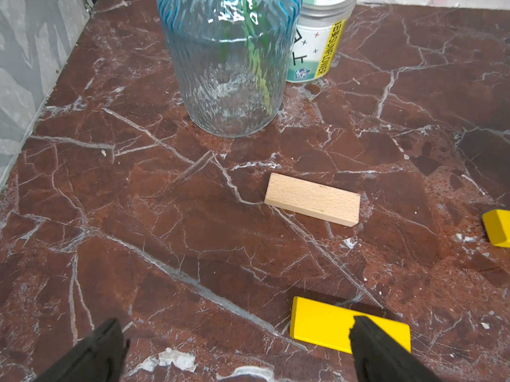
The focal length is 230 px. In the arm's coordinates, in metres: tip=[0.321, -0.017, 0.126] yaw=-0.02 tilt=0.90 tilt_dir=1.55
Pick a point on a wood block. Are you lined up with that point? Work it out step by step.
Wood block: at (321, 201)
Spot straight below the gripper: (236, 319)
Error right in the image: about 0.084 m
Error up in the image: about 0.097 m
Image right, in the arm's axes = (cos(yaw), sin(yaw)) = (cos(-0.02), sin(-0.02)) = (1.000, -0.020)
Image up, in the arm's axes = (-sin(yaw), cos(yaw)) = (0.020, 1.000)
Move = error right * image right + error up * image up = 0.084 * (1.000, -0.020) + 0.097 * (0.020, 1.000) = (0.086, 0.095) m
New position = tip + move = (0.321, -0.017) + (0.086, 0.095) = (0.407, 0.078) m
Length of the move = sqrt(0.086^2 + 0.095^2) = 0.128 m
Lined up (within 0.02 m)? 0.128 >= 0.02, so no
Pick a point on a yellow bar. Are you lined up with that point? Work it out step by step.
Yellow bar: at (321, 323)
Spot straight below the gripper: (236, 319)
Error right in the image: about 0.069 m
Error up in the image: about -0.003 m
Image right, in the arm's axes = (cos(yaw), sin(yaw)) = (cos(-0.02), sin(-0.02)) = (1.000, -0.020)
Image up, in the arm's axes = (-sin(yaw), cos(yaw)) = (0.020, 1.000)
Move = error right * image right + error up * image up = 0.069 * (1.000, -0.020) + (-0.003) * (0.020, 1.000) = (0.069, -0.004) m
New position = tip + move = (0.321, -0.017) + (0.069, -0.004) = (0.390, -0.021) m
Length of the move = sqrt(0.069^2 + (-0.004)^2) = 0.069 m
Lined up (within 0.02 m)? 0.069 >= 0.02, so no
